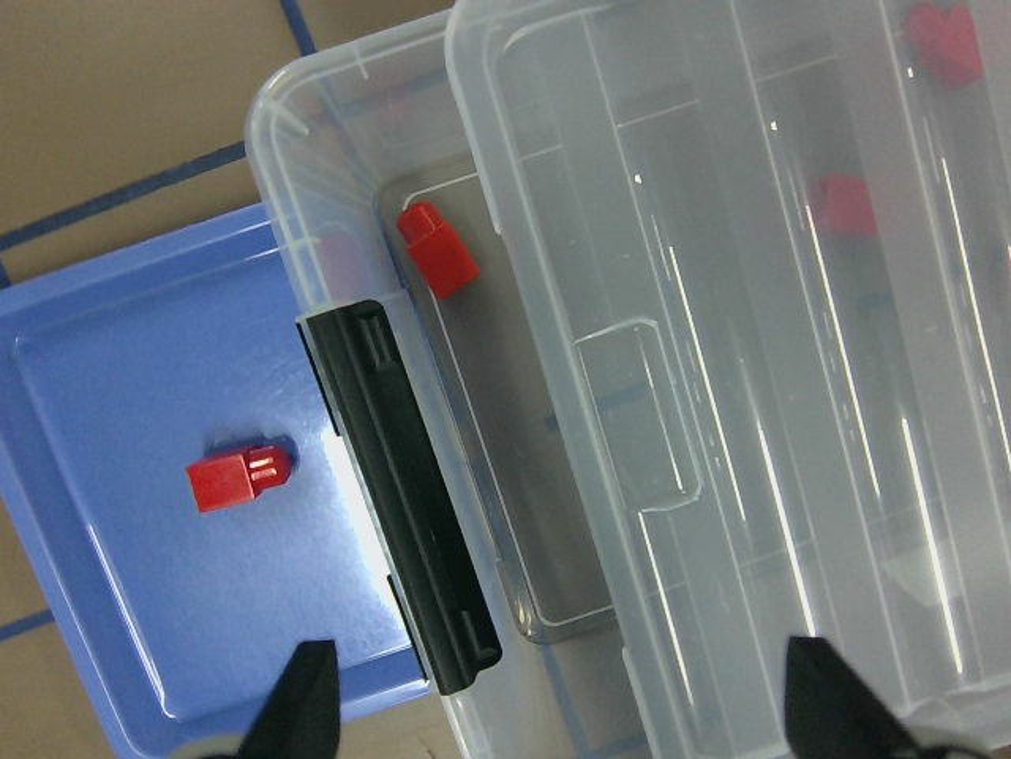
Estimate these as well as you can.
**Does the red block near 436,249 fit in 4 cm of space side to side? Reply YES or NO.**
YES

**Estimate the actual length of the red block near 436,249. A rough figure will do.**
about 6 cm

**How far from the camera would you say the red block near 436,249 is? A rough figure will do.**
about 44 cm

